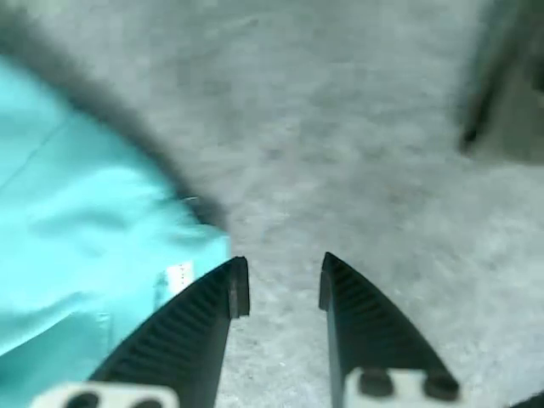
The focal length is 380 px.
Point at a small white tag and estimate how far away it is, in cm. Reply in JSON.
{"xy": [180, 274], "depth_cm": 16.7}
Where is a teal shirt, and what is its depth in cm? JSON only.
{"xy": [95, 223], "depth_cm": 13.6}
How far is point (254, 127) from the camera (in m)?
0.148
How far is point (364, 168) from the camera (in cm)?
16.0
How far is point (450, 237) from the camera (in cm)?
18.1
